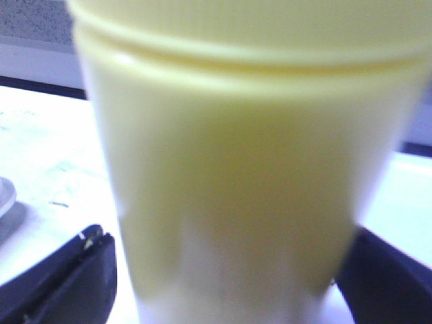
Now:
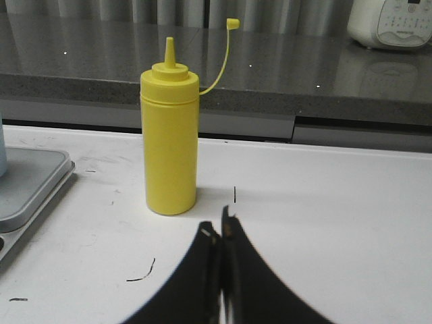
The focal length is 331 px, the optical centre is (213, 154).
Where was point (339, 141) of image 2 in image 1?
out of view
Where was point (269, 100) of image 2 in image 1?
out of view
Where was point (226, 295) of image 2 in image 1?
on the gripper
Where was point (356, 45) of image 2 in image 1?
out of view
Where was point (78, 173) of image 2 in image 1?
[32, 208]
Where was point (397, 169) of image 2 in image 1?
out of view
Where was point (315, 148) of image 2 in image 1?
out of view
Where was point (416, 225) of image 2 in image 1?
out of view
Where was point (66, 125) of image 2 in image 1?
[66, 89]
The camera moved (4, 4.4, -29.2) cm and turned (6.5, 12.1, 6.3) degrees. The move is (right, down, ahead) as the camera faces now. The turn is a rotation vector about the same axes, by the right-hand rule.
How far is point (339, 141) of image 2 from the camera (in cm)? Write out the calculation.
Same point in image 1: out of view, so can't triangulate
Depth by eye ≈ 59.6 cm
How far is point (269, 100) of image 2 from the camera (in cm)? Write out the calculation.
Same point in image 1: out of view, so can't triangulate
Depth by eye ≈ 56.0 cm
